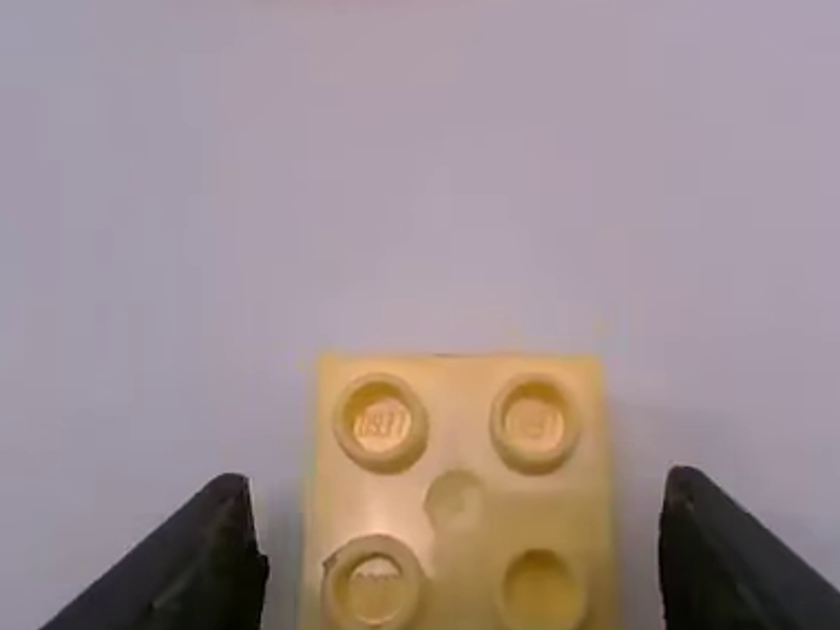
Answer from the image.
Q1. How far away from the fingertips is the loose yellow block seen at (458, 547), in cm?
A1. 1.1 cm

